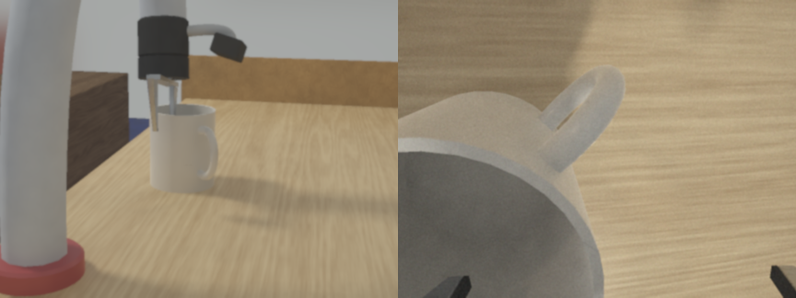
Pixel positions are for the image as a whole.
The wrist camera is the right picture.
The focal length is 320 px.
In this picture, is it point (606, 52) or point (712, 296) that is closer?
point (606, 52)

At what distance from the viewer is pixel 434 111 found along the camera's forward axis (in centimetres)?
10.0

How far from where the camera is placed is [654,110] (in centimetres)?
18.4

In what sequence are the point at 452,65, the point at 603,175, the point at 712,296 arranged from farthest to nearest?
the point at 712,296
the point at 603,175
the point at 452,65

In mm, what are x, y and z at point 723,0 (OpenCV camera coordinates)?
(70, -82, 173)

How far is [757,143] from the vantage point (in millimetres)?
202

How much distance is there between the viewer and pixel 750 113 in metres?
0.20

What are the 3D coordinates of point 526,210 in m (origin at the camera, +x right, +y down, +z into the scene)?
(-0.040, 0.035, 0.182)

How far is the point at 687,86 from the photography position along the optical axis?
0.18 metres

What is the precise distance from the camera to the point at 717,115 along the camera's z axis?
19.1 centimetres

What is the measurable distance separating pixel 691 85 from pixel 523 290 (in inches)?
5.47

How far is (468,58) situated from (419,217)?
0.283ft

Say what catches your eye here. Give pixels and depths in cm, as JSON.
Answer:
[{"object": "mug", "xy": [475, 203], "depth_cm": 17.6}]

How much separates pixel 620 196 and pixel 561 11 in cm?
10.9

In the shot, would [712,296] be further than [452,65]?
Yes

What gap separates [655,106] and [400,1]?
13.6 centimetres

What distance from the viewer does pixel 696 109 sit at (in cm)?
18.8

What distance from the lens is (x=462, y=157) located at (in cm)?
16.8
